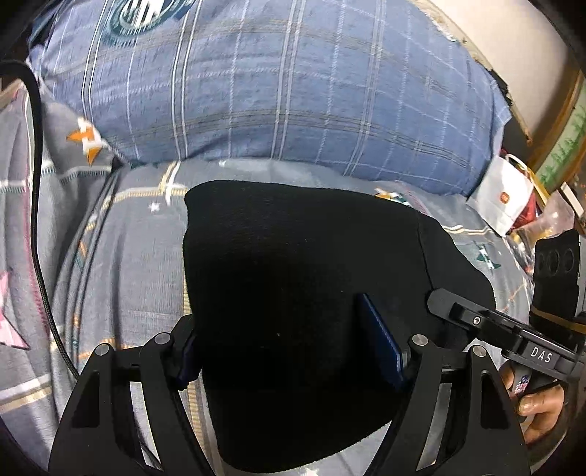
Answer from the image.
large blue plaid pillow (x, y) - x=286, y=84
depth at point x=320, y=148 - 374 mm.
point x=192, y=239 ↔ point x=253, y=48 distance - 311 mm.
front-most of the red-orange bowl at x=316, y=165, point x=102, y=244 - Not in the image.
which farther point x=139, y=216 vs the grey patterned bedspread at x=121, y=256 - Point x=139, y=216.
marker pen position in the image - No marker pen in this image.
